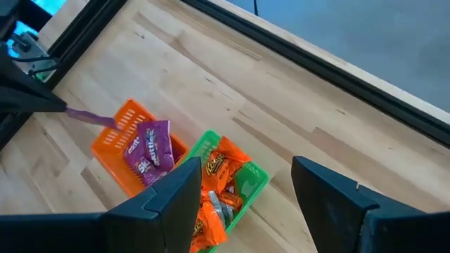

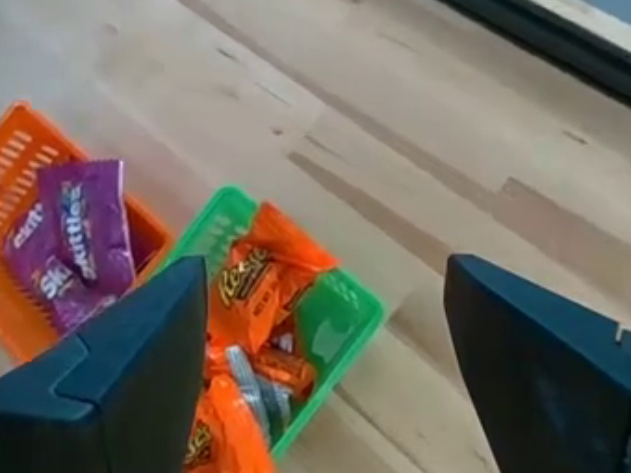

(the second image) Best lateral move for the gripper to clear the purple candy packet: right.
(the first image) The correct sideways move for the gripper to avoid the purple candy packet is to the right.
